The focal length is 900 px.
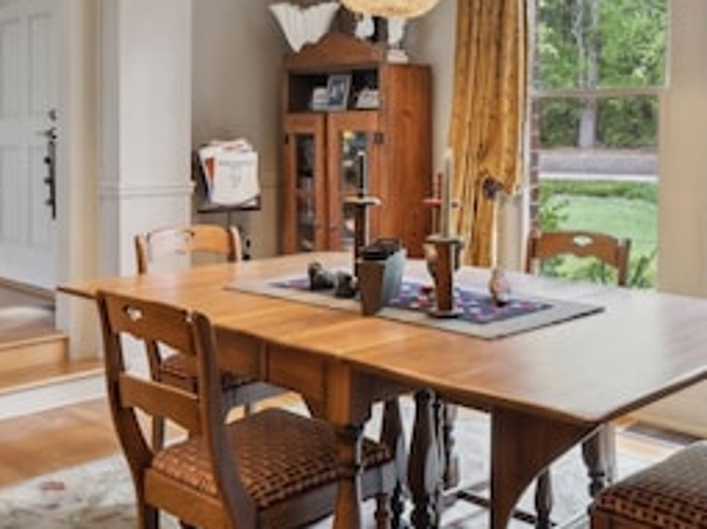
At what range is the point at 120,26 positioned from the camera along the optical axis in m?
4.22

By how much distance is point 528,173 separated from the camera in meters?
4.16

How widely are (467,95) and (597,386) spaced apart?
8.97ft

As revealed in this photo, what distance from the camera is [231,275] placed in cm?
281

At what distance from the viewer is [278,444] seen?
2.16 meters

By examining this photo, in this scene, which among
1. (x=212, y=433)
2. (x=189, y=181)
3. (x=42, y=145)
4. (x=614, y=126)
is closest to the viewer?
(x=212, y=433)

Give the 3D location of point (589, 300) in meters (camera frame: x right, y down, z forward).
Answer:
(0.63, 0.09, 2.38)

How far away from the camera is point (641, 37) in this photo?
3700 mm

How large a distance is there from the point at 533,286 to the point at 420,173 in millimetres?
1942

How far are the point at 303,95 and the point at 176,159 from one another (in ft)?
2.90

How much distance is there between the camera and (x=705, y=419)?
362 centimetres

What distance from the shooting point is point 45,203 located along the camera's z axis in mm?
5665

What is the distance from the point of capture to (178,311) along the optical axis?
1847 millimetres

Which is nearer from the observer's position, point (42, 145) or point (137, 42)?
point (137, 42)

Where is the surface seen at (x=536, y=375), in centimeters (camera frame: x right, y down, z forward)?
(34, 20, 169)

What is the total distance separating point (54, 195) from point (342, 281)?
345cm

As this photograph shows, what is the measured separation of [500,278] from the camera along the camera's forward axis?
7.83ft

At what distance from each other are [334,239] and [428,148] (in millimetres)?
672

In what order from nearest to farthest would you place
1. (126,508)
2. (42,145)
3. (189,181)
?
(126,508)
(189,181)
(42,145)

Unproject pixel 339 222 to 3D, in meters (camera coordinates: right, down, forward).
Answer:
(-0.06, -0.22, 4.61)

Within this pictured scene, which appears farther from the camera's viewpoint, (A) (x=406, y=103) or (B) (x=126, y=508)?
(A) (x=406, y=103)

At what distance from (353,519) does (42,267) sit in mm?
4247
